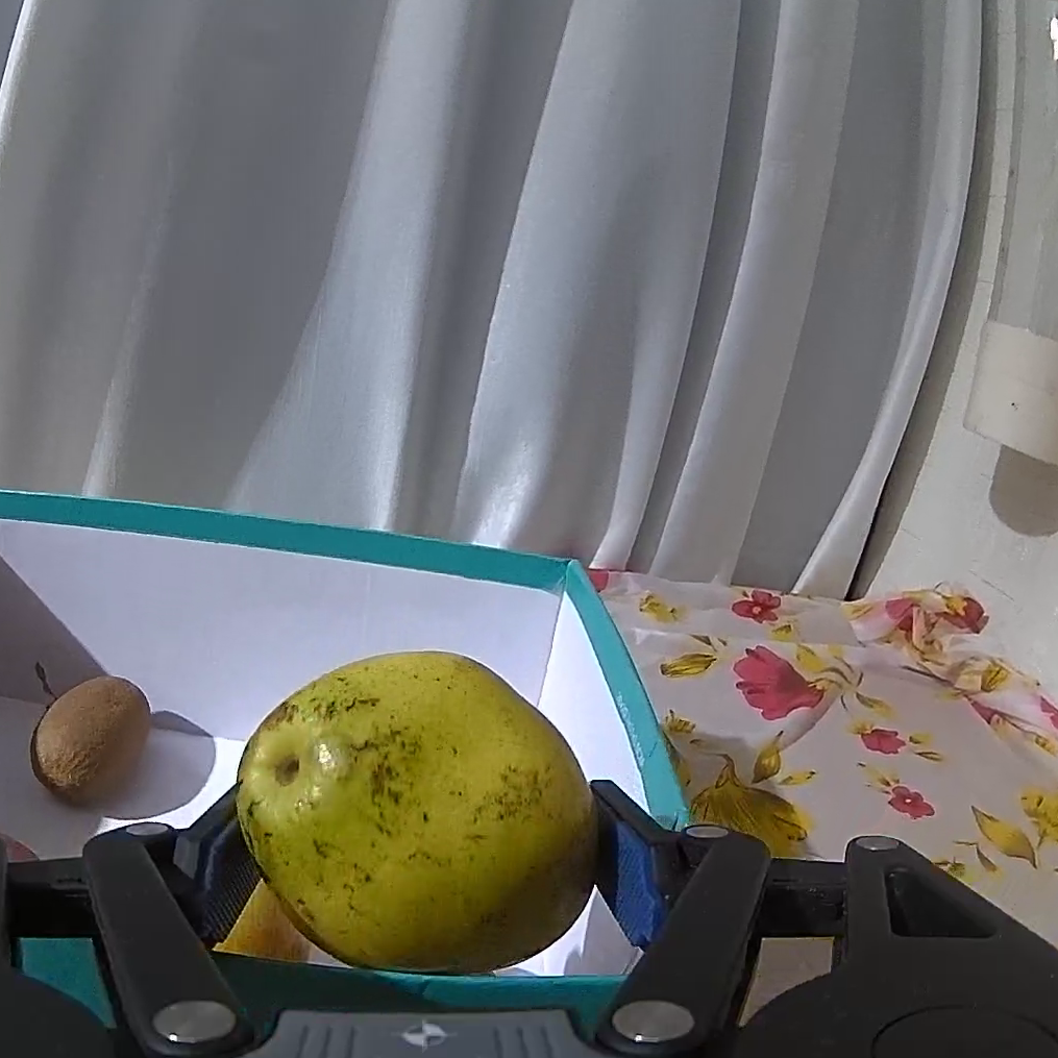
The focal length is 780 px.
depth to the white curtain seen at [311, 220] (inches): 17.2
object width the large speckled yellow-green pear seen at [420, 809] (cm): 4.7
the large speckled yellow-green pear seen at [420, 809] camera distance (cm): 9.7
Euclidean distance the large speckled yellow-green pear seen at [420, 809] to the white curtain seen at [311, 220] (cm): 43.8
